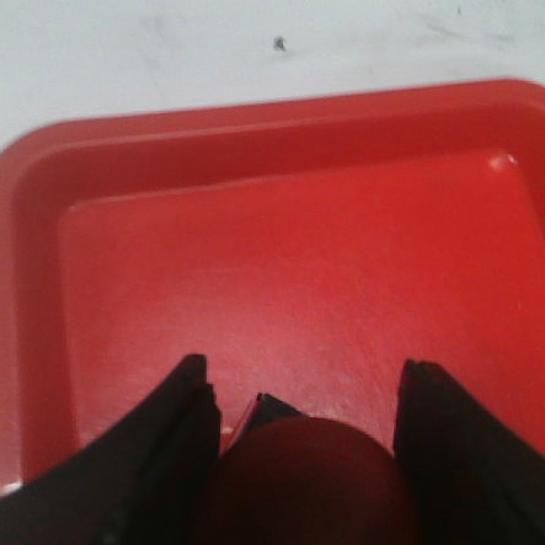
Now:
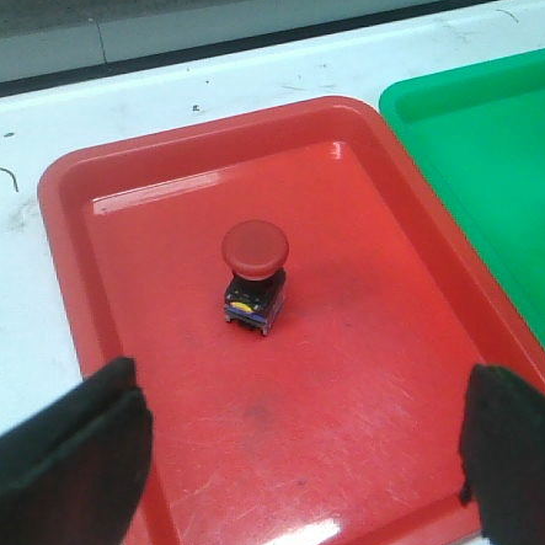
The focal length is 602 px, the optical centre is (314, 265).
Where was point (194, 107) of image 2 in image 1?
[278, 42]
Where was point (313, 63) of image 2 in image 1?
out of view
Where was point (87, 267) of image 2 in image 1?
[43, 361]
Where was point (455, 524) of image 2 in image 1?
out of view
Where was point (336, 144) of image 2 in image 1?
[497, 158]
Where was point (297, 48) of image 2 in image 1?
out of view
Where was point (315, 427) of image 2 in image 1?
out of view
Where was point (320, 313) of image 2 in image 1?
hidden
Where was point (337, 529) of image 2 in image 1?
out of view
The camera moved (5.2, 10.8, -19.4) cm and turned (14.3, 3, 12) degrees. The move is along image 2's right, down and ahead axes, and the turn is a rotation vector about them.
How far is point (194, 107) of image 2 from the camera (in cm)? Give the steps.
Same point in image 1: (278, 42)
Lens distortion: small
Without the rotation = (278, 42) rotated by (-14.3, -3, -12) degrees = (221, 214)
Disparity in y = 214 - 107 = 107 px
Pixels from centre = 214 - 265 = -51 px
Depth = (focal length * move down - pixels from centre * move ahead) / disparity = (602 * 10.8 - (-51) * (-19.4)) / 107 = (6501.6 - 989.4) / 107 = 5512.2 / 107 = 51.5 cm
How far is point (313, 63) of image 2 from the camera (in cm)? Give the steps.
Same point in image 1: out of view, so can't triangulate
Depth by eye: about 56.6 cm
